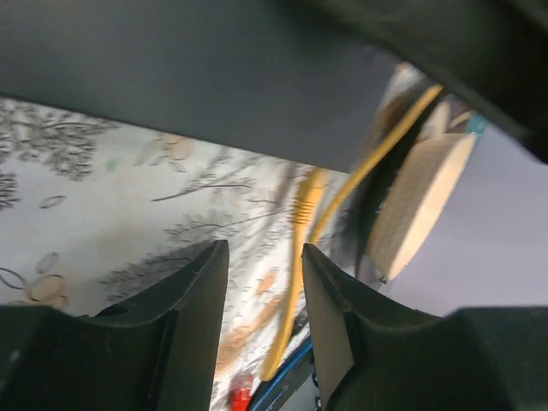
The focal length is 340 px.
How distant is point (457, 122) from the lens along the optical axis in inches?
13.99

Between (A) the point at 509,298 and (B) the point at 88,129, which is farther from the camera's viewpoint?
(A) the point at 509,298

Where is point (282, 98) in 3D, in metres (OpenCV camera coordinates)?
(0.005, -0.033, 0.101)

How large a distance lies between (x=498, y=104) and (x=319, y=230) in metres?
0.146

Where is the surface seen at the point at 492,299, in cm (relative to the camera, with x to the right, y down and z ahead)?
(42.9, 17.2, 63.2)

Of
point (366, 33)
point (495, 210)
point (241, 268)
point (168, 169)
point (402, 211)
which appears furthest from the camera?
point (495, 210)

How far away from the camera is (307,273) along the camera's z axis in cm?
12.1

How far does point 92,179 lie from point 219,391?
0.204 m

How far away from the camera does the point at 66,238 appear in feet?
0.310

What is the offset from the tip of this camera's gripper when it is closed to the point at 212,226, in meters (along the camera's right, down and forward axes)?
(-0.022, -0.010, -0.005)

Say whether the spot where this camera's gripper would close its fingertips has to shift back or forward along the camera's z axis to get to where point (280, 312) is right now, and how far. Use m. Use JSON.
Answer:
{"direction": "forward", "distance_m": 0.113}

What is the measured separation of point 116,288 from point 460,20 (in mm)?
132

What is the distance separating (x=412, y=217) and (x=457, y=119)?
0.161m

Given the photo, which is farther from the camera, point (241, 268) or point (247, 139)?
point (241, 268)

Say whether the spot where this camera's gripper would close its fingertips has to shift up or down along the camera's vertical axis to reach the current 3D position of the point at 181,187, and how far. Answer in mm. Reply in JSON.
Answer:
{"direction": "up", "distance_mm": 25}

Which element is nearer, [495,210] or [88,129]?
[88,129]

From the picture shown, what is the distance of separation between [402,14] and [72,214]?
100 mm

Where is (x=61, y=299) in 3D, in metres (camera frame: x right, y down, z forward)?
(-0.063, 0.028, 0.102)

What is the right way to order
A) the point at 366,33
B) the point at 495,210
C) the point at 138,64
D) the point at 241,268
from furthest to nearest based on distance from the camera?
the point at 495,210 > the point at 241,268 > the point at 366,33 > the point at 138,64

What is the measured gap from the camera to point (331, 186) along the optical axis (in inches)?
8.82

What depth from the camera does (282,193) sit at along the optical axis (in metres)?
0.179

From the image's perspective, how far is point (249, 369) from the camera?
0.270 meters

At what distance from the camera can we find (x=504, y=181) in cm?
54.9

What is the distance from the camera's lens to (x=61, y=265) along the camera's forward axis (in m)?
0.097

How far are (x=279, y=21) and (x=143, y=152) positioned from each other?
53 millimetres

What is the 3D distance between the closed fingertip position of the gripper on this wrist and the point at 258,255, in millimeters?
42

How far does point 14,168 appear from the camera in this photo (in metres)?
0.077
